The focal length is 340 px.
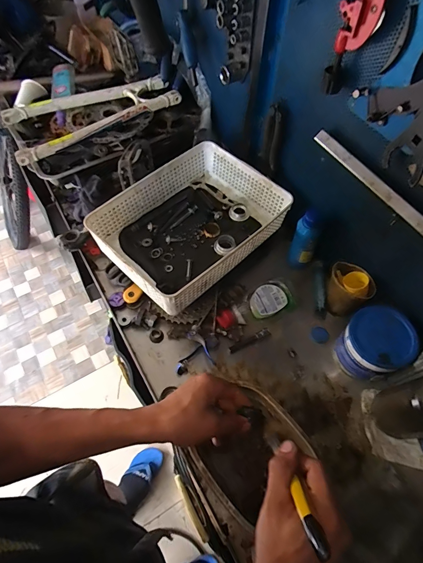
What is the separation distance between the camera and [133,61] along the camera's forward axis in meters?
0.81

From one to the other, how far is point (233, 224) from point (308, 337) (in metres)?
0.27

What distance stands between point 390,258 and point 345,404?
0.26m

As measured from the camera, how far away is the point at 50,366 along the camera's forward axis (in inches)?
56.74

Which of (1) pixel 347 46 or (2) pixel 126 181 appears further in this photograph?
(2) pixel 126 181

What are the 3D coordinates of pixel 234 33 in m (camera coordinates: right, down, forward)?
(0.041, -0.434, 0.593)

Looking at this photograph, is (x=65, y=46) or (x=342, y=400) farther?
(x=65, y=46)

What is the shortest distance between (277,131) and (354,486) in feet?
1.99

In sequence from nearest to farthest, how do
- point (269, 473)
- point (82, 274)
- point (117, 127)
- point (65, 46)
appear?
point (269, 473) < point (117, 127) < point (65, 46) < point (82, 274)

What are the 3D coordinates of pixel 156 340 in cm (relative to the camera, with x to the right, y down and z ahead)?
(-10.2, 10.9, 62.7)

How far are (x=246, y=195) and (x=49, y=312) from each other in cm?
122.7

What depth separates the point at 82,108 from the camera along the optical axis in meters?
0.79

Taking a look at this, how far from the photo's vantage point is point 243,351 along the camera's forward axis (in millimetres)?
625

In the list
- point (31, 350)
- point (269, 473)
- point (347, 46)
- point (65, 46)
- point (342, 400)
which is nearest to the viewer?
point (269, 473)

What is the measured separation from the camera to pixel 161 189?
0.72m

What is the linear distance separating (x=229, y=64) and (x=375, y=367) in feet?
2.00

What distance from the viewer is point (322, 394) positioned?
586 millimetres

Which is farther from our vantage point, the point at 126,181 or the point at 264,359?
the point at 126,181

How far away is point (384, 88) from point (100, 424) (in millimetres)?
528

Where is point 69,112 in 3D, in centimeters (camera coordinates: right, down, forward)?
(-33.0, -39.2, 78.4)

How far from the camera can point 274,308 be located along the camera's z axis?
62.7cm

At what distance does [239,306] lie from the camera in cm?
65.0

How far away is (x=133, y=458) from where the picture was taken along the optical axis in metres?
1.24
